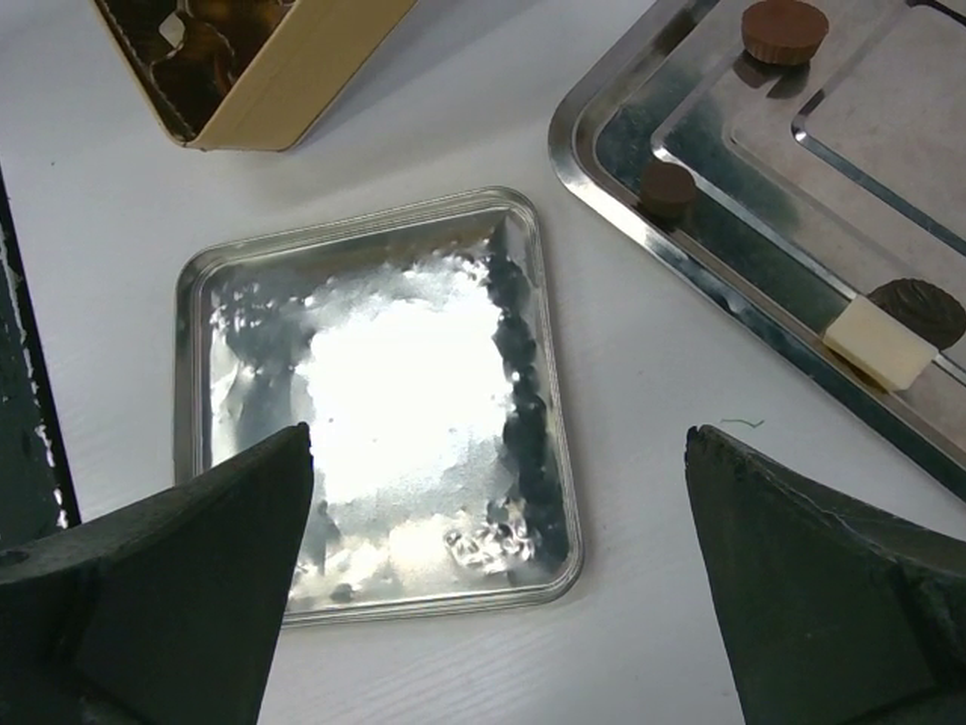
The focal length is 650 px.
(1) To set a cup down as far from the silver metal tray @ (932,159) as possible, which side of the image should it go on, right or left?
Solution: left
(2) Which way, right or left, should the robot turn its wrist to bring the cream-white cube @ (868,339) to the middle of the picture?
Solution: right
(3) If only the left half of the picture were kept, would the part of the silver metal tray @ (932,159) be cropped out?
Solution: yes
